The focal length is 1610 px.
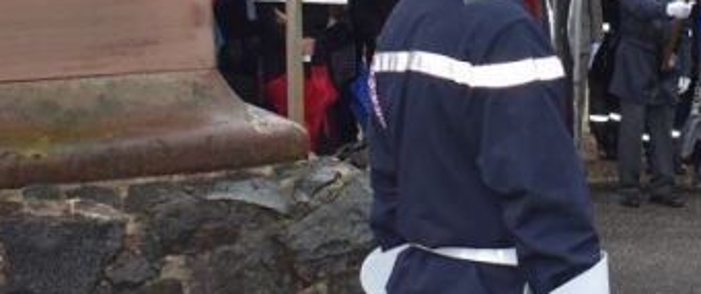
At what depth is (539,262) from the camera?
111 inches

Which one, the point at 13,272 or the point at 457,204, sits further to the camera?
the point at 13,272

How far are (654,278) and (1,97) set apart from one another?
4.79m

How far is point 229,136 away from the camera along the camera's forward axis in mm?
4586

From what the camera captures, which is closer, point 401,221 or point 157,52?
point 401,221

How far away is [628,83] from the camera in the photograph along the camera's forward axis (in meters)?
10.7

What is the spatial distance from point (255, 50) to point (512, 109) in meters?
6.92

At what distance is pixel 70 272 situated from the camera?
169 inches

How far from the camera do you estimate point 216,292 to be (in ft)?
14.6

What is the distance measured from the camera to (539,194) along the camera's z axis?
2.80 m

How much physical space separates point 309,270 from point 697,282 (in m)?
4.09

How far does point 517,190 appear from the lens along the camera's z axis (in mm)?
2813

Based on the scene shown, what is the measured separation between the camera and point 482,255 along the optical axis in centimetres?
301

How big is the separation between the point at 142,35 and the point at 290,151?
1.85ft

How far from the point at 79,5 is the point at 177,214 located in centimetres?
62

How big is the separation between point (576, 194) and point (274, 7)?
268 inches

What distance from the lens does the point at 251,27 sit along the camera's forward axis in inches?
383

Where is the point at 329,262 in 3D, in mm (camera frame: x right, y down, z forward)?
(-58, 329, 4637)

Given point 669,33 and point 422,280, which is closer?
point 422,280

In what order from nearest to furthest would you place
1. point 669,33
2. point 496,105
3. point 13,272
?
point 496,105, point 13,272, point 669,33

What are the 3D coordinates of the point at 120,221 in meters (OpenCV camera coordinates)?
(-0.61, 0.20, 4.36)

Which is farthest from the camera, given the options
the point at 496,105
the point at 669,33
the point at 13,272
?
the point at 669,33

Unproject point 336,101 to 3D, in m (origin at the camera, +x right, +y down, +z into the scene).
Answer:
(-0.09, -0.28, 9.92)
